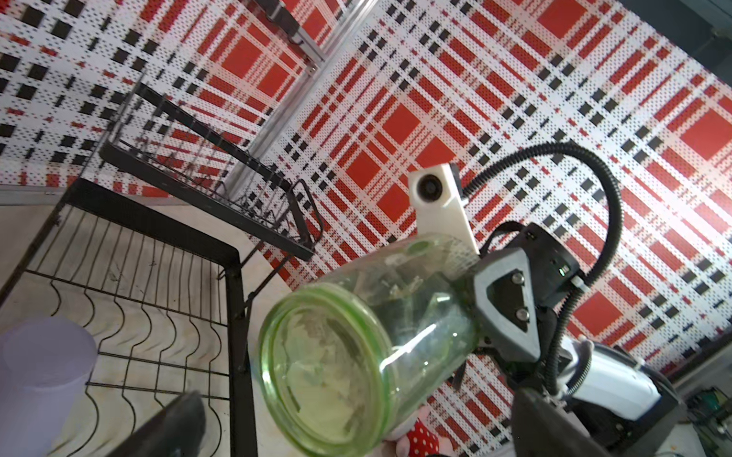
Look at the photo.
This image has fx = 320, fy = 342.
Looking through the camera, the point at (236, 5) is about 55.6 cm away.
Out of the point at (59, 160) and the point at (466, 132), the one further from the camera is the point at (466, 132).
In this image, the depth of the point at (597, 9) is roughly 67.8 cm.
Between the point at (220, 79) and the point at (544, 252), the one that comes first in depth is the point at (544, 252).
